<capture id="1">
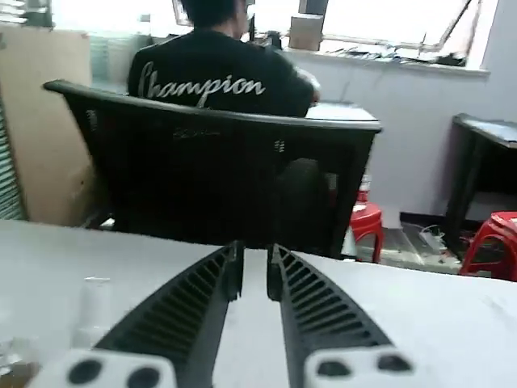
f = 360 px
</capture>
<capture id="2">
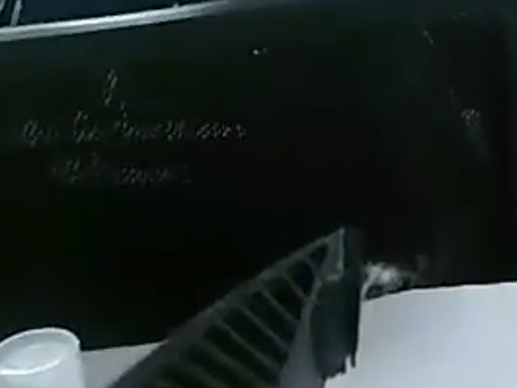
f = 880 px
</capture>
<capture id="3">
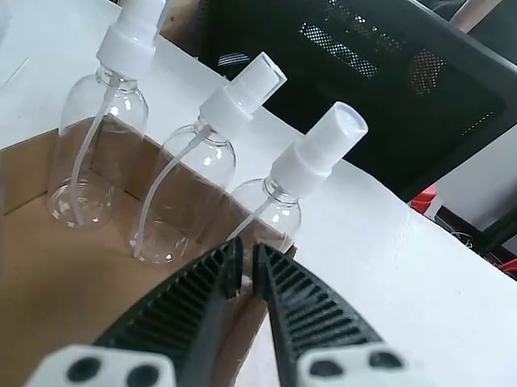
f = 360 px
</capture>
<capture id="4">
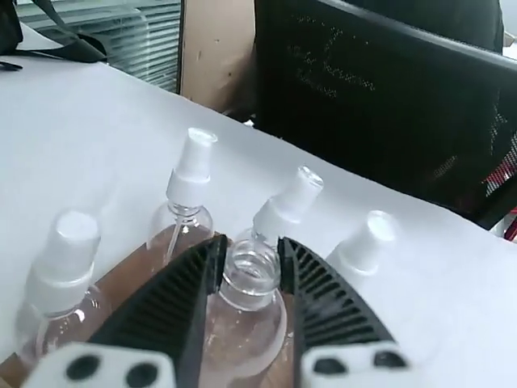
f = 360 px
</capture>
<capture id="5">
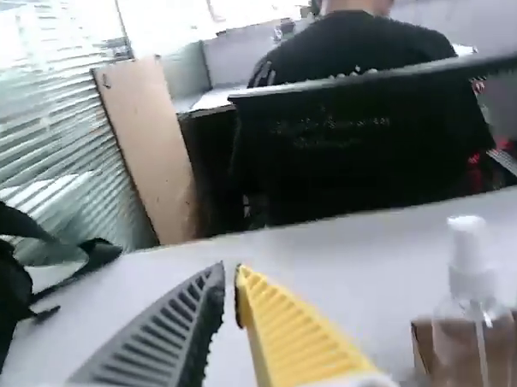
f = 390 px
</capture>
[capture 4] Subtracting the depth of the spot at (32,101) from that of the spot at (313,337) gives -0.37m.
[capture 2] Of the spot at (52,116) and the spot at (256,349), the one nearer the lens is the spot at (256,349).
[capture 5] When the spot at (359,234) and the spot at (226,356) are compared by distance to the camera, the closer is the spot at (226,356).
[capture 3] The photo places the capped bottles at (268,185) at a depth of 0.18m.
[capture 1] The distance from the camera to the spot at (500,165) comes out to 1.91m.
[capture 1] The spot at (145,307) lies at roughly 0.09m from the camera.
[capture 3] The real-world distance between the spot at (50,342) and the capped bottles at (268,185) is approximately 0.15m.
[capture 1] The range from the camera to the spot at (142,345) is 0.08m.
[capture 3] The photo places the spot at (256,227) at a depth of 0.20m.
